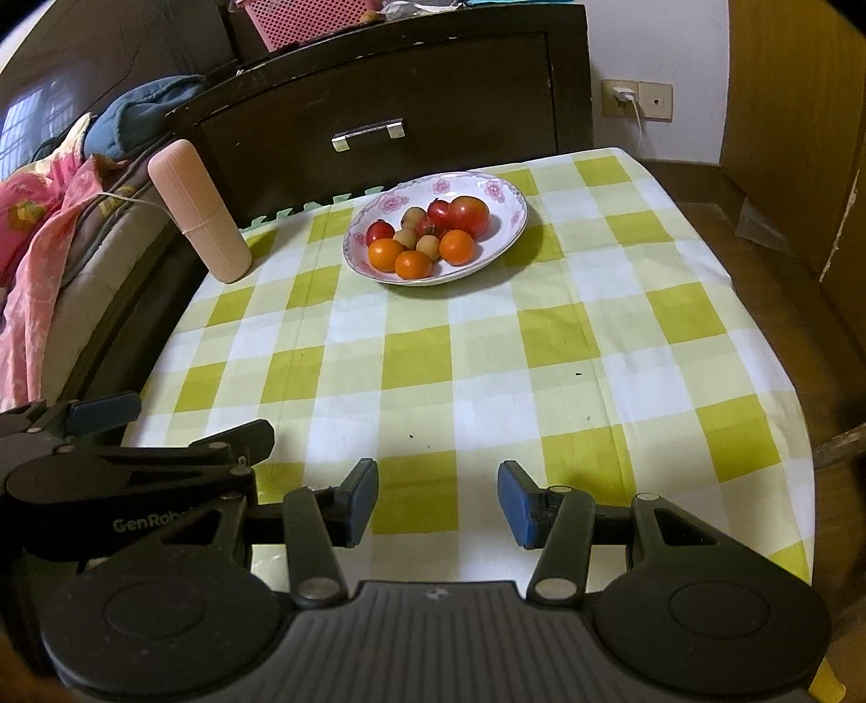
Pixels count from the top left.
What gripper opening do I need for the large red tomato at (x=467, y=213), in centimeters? 4 centimetres.
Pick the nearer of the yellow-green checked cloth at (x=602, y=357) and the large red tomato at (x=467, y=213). The yellow-green checked cloth.
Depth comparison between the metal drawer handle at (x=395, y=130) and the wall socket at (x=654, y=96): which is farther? The wall socket.
